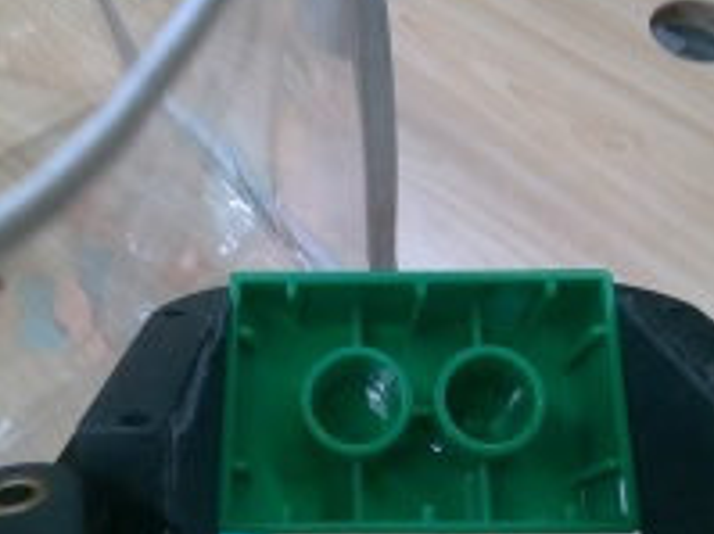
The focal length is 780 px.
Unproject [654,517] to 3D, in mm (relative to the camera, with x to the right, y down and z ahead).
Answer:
(33, 28, 85)

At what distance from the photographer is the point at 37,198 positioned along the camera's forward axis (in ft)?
0.383

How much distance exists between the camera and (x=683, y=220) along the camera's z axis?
0.352 meters

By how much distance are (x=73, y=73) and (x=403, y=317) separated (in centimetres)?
36.1

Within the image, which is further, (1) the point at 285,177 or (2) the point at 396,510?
(1) the point at 285,177

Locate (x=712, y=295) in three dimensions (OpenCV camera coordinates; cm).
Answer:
(15.0, 1.2, 33.1)

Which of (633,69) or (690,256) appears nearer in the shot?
(690,256)

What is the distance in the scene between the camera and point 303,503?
9.4 cm

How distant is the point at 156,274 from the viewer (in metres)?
0.343

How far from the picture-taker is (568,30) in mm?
419

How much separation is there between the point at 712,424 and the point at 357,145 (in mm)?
167

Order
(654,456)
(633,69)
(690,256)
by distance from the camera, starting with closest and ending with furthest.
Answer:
(654,456)
(690,256)
(633,69)

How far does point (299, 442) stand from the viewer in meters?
0.097

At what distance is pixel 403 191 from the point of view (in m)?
0.364

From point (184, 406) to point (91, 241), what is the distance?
11.66 inches

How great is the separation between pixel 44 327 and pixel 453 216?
185 mm

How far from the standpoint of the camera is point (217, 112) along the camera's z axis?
0.393 m

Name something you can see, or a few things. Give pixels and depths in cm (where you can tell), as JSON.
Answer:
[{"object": "green brick", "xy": [428, 406], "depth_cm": 9.4}, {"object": "bag", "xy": [41, 184]}]
